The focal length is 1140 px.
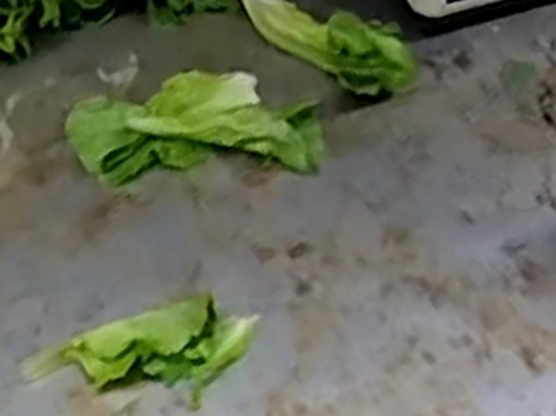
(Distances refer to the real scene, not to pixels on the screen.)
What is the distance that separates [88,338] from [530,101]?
1.165 feet

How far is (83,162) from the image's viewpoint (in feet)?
2.431

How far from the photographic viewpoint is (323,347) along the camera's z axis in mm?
663

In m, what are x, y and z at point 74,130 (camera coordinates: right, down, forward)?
(-0.135, -0.051, 0.758)

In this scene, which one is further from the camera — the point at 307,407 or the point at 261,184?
the point at 261,184

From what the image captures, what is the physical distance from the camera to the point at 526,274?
0.699m

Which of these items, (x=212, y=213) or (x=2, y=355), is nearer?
(x=2, y=355)

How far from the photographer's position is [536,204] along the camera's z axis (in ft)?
2.406

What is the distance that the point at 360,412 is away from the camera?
0.638m

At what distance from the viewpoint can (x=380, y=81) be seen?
77.4 centimetres

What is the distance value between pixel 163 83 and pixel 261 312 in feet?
0.629

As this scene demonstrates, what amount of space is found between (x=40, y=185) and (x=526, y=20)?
37.2 cm

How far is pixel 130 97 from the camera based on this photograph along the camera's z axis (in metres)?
0.793

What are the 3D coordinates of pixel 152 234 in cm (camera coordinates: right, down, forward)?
(-7.7, 1.6, 71.0)

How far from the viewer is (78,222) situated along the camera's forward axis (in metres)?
0.714

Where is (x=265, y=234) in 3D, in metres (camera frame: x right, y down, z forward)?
(-0.007, 0.016, 0.712)

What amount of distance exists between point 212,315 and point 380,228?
13.1 cm

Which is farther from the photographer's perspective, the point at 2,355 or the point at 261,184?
the point at 261,184

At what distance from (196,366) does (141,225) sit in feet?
0.369

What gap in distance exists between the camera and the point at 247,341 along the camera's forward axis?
660mm

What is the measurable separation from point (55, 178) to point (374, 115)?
0.218 m
